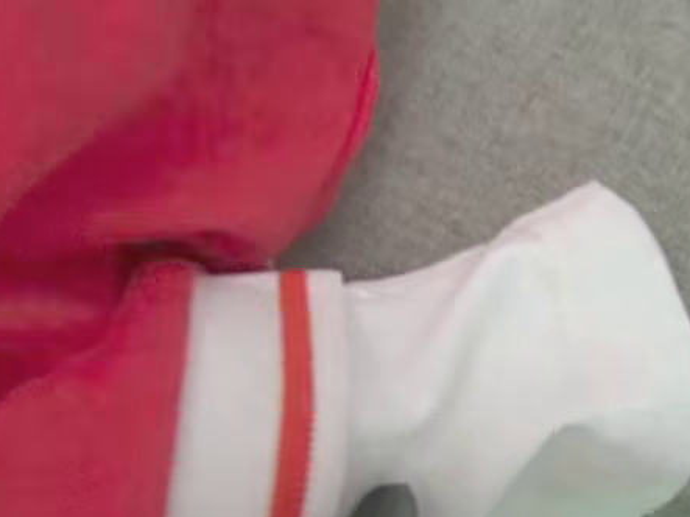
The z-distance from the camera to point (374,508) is 9.5 centimeters.
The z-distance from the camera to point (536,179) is 14.7 centimeters.
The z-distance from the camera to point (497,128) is 15.4 centimeters.
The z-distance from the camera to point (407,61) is 16.5 centimeters.
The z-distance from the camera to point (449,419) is 9.9 centimeters.
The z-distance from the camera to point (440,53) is 16.5 centimeters.
